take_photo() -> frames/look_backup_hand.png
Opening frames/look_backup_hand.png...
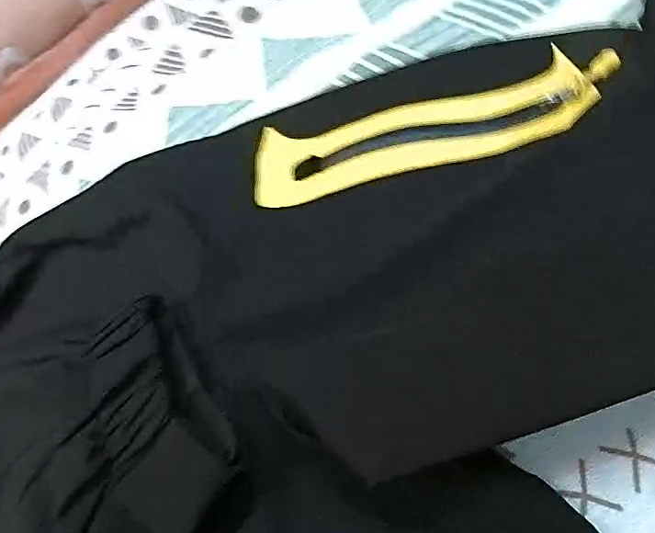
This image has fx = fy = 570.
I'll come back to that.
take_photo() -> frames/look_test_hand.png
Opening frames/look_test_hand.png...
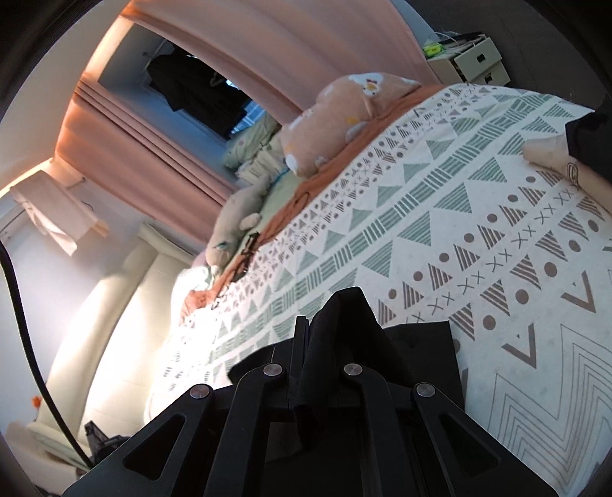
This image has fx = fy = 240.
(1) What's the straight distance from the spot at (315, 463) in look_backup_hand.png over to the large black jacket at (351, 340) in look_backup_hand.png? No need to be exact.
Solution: 0.04 m.
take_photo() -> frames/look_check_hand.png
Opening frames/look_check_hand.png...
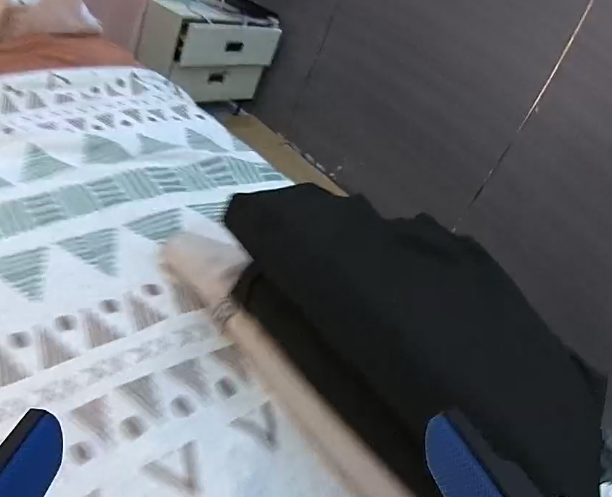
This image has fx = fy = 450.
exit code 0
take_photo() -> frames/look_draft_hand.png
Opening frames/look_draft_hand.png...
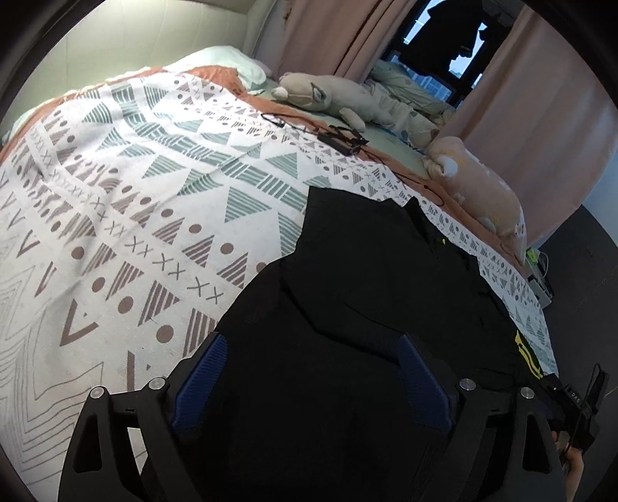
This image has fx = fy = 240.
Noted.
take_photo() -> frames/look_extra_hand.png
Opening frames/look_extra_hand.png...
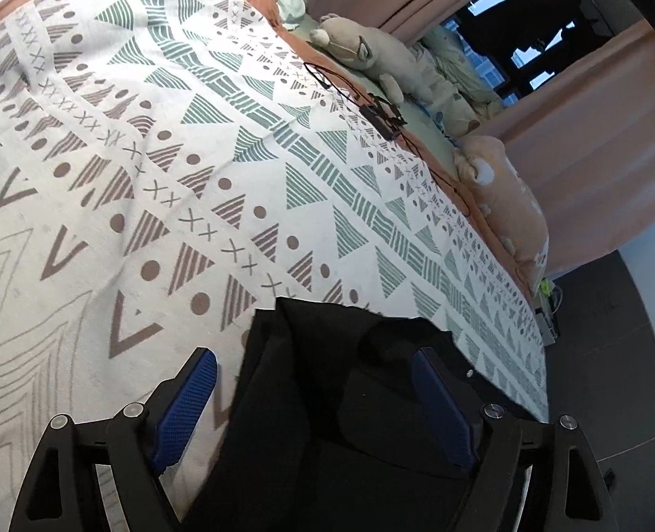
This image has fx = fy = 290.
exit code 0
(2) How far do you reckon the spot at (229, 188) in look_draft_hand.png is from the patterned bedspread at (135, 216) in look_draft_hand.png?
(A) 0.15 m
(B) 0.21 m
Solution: A
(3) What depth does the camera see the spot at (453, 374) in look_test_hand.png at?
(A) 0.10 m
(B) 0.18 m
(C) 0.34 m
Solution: B
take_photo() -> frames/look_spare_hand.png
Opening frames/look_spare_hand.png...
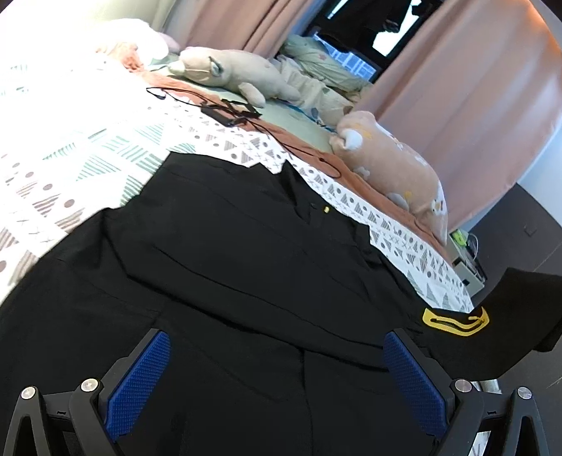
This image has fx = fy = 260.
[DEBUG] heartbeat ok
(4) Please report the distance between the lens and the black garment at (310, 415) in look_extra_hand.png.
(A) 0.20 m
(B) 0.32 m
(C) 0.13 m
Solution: A
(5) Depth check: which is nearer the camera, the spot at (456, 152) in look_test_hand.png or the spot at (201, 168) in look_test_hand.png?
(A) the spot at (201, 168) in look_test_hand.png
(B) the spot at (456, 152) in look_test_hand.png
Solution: B
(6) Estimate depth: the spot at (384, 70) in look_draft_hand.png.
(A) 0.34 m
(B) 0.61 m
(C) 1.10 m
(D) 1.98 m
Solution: C
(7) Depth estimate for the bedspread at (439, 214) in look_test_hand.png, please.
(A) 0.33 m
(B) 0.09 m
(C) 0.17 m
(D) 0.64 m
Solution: A
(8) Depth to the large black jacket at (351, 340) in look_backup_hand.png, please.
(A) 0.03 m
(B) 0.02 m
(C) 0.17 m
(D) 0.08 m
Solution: C
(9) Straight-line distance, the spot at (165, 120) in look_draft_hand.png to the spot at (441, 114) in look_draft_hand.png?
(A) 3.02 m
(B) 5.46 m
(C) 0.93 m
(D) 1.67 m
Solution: D
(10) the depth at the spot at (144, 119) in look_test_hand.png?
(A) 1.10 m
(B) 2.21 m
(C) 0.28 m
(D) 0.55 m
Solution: A
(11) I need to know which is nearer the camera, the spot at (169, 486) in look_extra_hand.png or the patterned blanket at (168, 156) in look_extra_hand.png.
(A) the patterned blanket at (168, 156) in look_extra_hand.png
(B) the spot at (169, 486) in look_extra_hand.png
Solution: B
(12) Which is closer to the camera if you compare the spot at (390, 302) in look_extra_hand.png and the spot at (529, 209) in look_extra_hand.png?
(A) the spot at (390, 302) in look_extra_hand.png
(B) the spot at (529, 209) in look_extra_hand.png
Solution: A
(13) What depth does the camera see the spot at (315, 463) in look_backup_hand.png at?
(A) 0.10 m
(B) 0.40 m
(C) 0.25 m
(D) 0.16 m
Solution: D
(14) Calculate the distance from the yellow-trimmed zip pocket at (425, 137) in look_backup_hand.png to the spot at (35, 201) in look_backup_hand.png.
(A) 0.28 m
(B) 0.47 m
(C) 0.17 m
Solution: A
